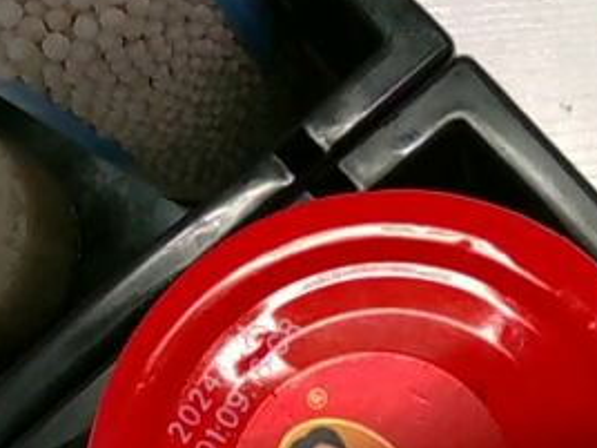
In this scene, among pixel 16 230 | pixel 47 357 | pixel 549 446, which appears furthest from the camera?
pixel 16 230

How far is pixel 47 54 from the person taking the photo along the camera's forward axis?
0.153 m

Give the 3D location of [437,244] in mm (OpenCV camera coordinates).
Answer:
(14, 2, 90)

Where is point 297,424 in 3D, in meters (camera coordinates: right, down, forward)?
(0.000, 0.020, 0.088)

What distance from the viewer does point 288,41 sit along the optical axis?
0.208m

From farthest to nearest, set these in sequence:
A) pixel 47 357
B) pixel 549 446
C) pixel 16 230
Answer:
pixel 16 230
pixel 47 357
pixel 549 446

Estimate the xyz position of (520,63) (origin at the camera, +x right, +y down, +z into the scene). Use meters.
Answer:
(0.060, -0.044, 0.236)

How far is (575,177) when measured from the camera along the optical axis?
15.0cm

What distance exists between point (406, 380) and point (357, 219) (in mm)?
18

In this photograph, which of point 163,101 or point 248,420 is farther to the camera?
point 163,101

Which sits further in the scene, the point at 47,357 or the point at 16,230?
the point at 16,230

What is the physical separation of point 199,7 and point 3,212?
0.290 feet

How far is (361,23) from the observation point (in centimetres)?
16.7

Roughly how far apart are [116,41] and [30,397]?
6.5 centimetres

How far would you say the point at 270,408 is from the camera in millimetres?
90

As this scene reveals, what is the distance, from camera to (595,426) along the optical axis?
0.083 meters

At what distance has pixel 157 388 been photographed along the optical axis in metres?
0.094

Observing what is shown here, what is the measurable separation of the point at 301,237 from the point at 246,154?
12.7cm

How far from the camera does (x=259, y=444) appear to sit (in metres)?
0.089

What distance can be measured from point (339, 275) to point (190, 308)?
0.016 metres

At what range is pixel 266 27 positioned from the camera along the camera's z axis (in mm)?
192

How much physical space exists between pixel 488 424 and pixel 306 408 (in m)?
0.019
